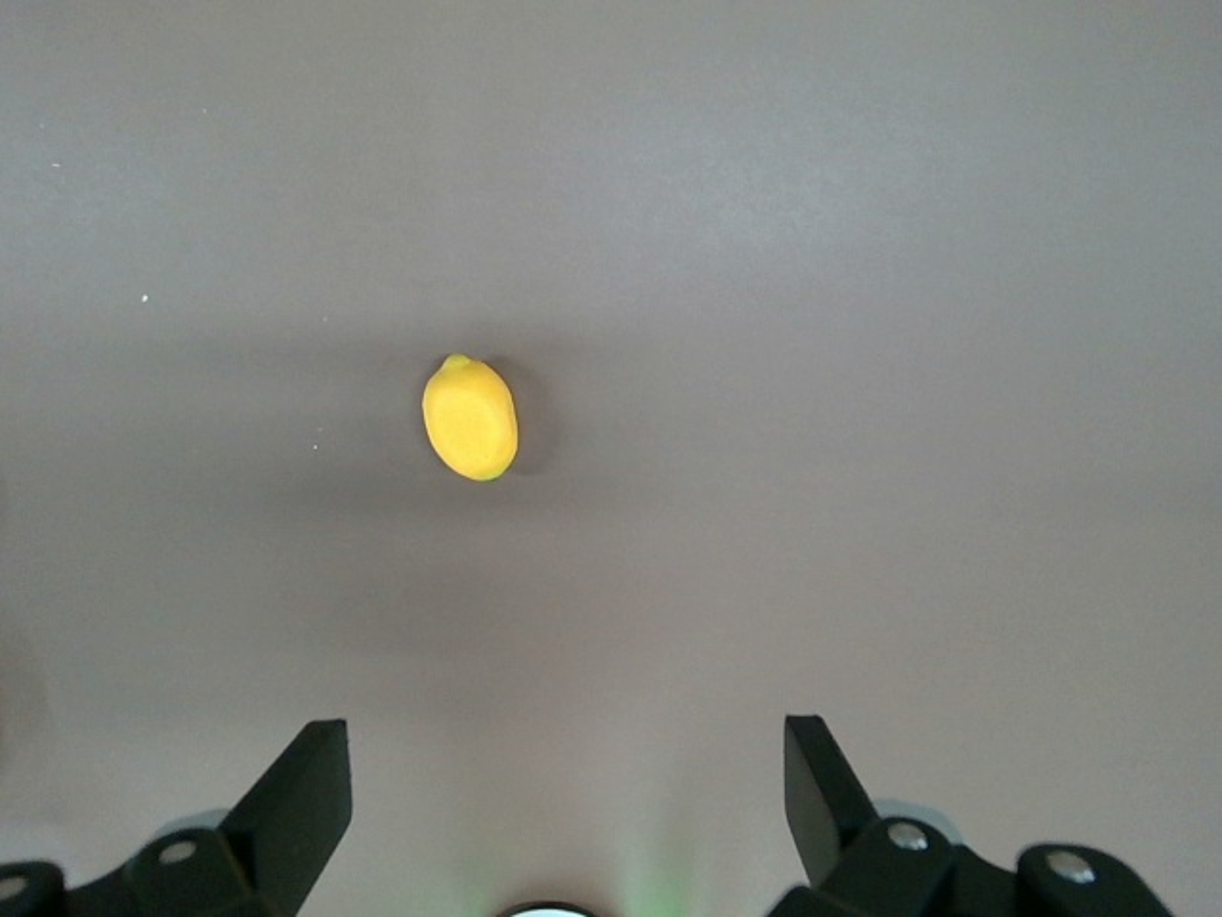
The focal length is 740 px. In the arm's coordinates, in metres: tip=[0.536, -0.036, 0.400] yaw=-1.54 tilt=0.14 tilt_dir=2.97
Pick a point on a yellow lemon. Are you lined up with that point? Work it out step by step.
Yellow lemon: at (468, 402)
Where the gripper would land: (610, 406)
Offset right in the image ≈ -0.095 m
Offset up in the image ≈ 0.013 m
Image right, in the arm's axes = (cos(yaw), sin(yaw)) = (cos(-1.54), sin(-1.54)) = (0.031, -1.000)
Image up, in the arm's axes = (-sin(yaw), cos(yaw)) = (1.000, 0.031)
Move = offset right × image right + offset up × image up = -0.095 × (0.031, -1.000) + 0.013 × (1.000, 0.031) = (0.010, 0.095) m
New position = tip + move = (0.536, -0.036) + (0.010, 0.095) = (0.546, 0.059) m
Distance to move = √(0.010² + 0.095²) = 0.096 m
Lined up (within 0.02 m)? 0.096 ≥ 0.02, so no
